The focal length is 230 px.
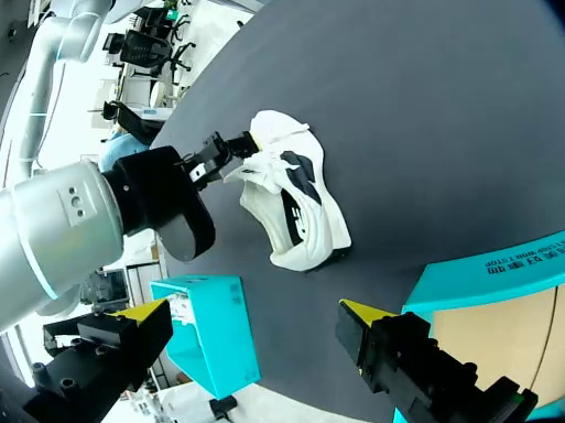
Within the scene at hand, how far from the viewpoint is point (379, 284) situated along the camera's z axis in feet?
1.03

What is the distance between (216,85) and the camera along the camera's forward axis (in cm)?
58.7

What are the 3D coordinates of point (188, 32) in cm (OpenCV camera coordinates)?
(-128.5, -269.6, 249.3)

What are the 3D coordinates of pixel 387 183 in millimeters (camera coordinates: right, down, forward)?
(149, -40, 305)

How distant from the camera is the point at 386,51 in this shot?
274mm

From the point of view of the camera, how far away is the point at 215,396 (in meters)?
0.42

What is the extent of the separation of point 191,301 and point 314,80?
1.634 feet

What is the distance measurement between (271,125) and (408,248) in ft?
0.94

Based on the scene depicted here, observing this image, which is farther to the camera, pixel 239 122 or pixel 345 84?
pixel 239 122

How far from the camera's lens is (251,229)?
0.51 meters

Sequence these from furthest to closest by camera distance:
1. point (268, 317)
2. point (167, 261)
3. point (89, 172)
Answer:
1. point (167, 261)
2. point (268, 317)
3. point (89, 172)

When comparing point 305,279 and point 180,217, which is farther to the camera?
point 305,279

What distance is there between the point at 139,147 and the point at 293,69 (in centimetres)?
229.8

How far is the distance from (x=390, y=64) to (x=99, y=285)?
2.97 metres

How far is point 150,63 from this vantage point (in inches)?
81.51

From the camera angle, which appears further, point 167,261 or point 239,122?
point 167,261

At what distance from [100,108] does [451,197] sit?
403.3 centimetres

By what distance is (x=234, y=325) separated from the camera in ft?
1.62

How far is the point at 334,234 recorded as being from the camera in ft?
1.13

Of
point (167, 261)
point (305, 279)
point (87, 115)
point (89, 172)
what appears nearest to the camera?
point (89, 172)

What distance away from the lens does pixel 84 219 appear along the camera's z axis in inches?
4.43

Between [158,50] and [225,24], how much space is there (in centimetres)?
93.5

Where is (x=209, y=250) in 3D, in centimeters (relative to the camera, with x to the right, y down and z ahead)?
(-20.7, 11.2, 63.7)
